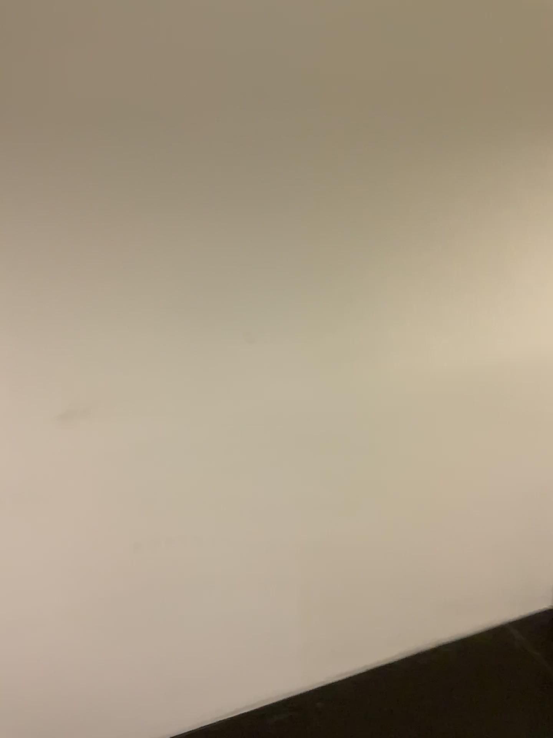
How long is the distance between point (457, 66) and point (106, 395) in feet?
3.33

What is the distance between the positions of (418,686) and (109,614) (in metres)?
0.90

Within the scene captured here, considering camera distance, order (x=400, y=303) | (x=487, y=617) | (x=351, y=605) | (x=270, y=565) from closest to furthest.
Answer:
(x=400, y=303)
(x=270, y=565)
(x=351, y=605)
(x=487, y=617)

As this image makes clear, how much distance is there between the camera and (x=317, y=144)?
49.5 inches

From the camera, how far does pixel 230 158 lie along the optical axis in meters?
1.20

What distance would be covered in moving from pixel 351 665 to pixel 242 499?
701 mm

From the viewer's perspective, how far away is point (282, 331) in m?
1.36

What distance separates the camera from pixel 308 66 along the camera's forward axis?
1.20 metres

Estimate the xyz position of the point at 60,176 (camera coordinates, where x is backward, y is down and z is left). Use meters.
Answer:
(-1.11, -0.33, 0.39)

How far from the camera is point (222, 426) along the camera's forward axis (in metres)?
1.39

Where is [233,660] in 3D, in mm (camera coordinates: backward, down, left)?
(-1619, 786, 110)

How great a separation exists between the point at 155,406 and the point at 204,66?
0.68 metres

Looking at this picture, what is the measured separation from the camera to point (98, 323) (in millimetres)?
1217

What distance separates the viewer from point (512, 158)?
1.38 m

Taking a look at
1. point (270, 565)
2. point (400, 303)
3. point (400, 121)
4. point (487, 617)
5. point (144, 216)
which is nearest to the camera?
point (144, 216)

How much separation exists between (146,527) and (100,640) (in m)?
0.31

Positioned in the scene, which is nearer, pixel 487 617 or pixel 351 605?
pixel 351 605

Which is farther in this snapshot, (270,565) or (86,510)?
(270,565)

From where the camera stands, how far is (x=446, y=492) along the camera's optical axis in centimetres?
170

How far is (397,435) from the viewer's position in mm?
1577

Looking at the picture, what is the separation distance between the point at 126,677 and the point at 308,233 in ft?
3.81

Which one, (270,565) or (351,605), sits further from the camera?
(351,605)

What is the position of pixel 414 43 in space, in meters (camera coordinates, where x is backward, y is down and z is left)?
(-1.24, -0.64, -0.28)
